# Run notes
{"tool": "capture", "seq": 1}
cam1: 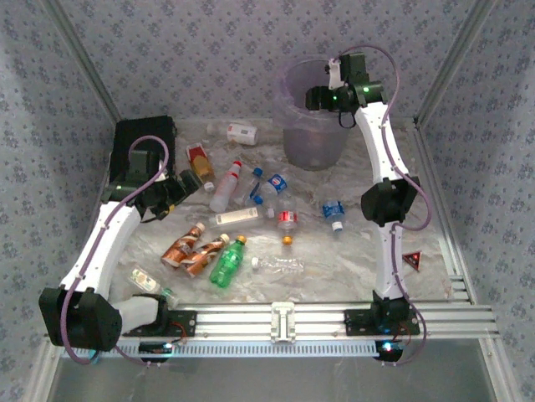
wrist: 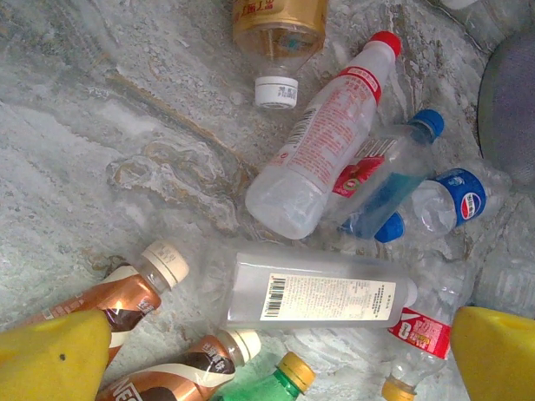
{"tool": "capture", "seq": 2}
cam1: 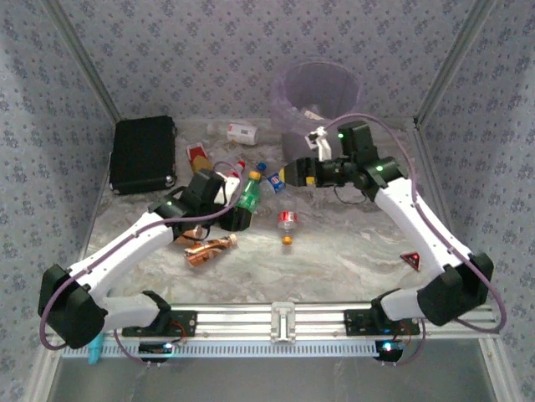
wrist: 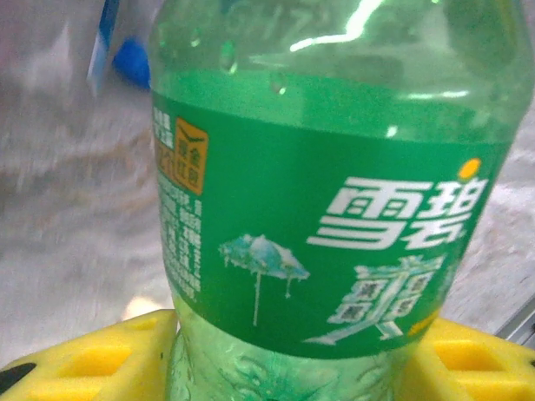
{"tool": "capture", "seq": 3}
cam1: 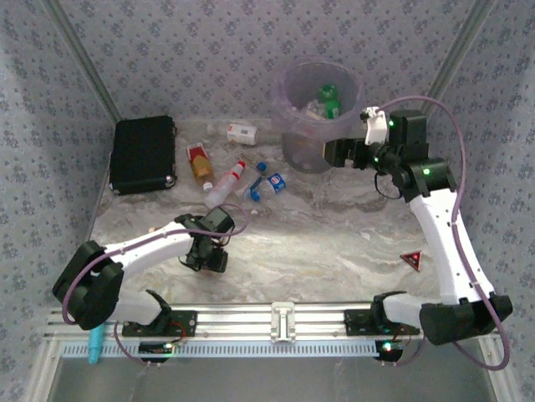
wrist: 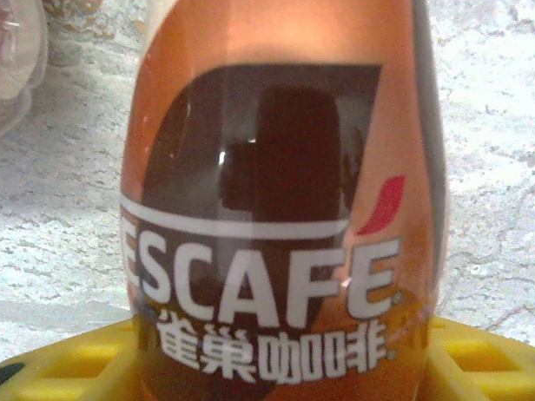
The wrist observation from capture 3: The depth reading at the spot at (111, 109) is 89 mm.
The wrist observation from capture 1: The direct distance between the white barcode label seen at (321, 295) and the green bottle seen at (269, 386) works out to 89 mm.
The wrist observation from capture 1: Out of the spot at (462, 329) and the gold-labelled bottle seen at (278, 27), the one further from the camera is the gold-labelled bottle seen at (278, 27).
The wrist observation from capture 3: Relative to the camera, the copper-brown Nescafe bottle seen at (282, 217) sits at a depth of 47 mm.
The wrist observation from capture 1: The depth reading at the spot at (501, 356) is 72 mm.
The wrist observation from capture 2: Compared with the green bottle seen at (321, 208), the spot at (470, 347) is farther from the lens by 21 mm.
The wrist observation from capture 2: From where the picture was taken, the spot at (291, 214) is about 48 mm away.
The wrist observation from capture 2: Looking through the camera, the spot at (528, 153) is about 376 mm away.
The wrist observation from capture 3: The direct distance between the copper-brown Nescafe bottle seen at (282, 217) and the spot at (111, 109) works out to 66 mm.
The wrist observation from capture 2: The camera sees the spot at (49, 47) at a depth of 231 mm.
